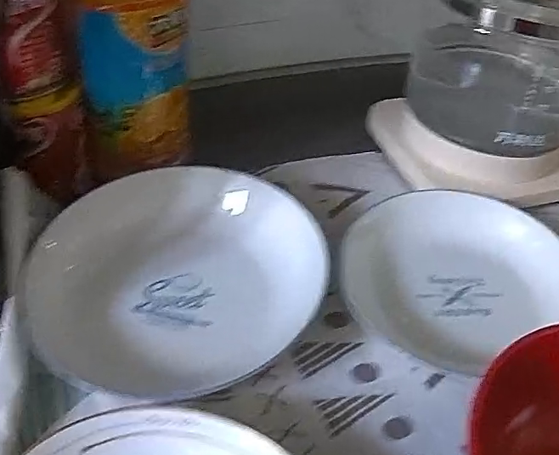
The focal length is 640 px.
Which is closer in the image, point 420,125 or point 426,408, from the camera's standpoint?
point 426,408

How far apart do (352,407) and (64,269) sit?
219 millimetres

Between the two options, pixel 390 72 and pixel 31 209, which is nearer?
pixel 31 209

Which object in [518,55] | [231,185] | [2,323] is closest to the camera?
[2,323]

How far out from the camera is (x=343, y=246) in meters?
0.426

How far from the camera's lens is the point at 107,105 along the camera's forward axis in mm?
461

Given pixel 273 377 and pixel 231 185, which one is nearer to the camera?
pixel 273 377

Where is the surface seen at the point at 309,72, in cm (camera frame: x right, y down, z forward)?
(2.4, -14.6, 58.7)

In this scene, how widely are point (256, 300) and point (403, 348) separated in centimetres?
10.8

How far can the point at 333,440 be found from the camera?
35.1 cm

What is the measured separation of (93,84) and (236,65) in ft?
0.522

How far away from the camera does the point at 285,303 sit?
1.368 ft

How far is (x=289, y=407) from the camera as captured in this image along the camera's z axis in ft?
1.210

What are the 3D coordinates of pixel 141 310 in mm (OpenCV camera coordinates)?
(-95, 54, 424)

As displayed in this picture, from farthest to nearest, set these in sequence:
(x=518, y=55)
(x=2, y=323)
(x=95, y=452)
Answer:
(x=518, y=55) → (x=2, y=323) → (x=95, y=452)

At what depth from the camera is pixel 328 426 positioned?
0.358 m

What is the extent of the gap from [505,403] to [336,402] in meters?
0.107

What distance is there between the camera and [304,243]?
43.4 centimetres

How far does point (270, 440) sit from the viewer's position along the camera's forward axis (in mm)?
351

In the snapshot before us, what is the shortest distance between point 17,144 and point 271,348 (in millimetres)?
262

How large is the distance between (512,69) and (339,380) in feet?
0.839

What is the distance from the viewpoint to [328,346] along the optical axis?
1.334ft

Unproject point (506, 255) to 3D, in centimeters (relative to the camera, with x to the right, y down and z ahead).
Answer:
(17.0, 1.9, 45.7)
